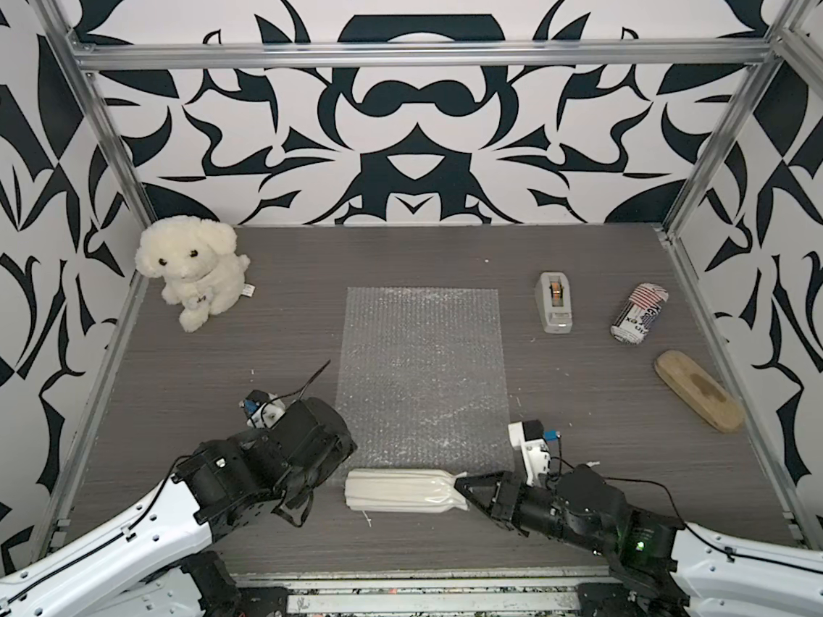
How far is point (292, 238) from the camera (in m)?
1.279
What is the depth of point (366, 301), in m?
1.094
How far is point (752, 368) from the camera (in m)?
1.025
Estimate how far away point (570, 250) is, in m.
1.243
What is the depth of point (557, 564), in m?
0.801
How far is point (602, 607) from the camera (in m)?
0.756
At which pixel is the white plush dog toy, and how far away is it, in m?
(205, 274), 0.992 m
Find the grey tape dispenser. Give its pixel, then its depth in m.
(555, 291), 1.055 m
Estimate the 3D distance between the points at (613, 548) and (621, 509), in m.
0.049
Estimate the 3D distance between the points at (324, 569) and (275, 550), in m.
0.078
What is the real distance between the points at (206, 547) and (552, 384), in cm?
66.2
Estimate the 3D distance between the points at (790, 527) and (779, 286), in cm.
38.8
